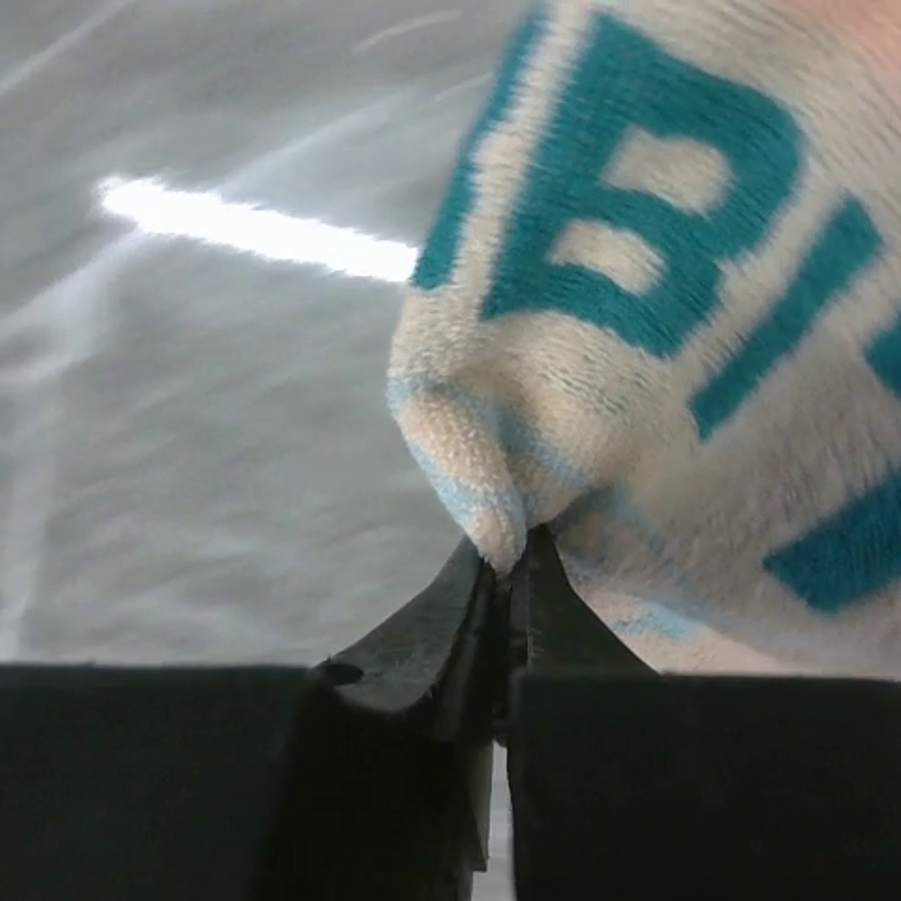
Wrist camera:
(1) Which way is the towel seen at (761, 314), left or right of the gripper jaws?
Solution: right
(2) How far in front of the end effector tip, along its axis, is the towel? [centimetres] Leave out the unit.
Solution: 0.9
